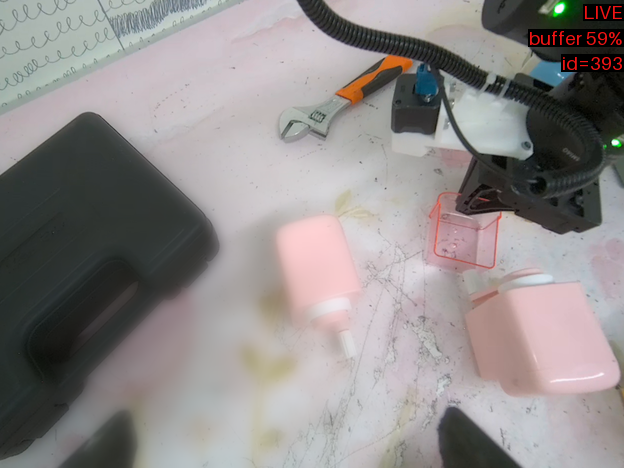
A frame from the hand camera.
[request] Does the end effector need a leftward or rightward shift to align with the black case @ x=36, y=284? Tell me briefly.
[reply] Left.
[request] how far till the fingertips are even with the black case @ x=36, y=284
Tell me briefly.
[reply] Estimated 15.8 cm.
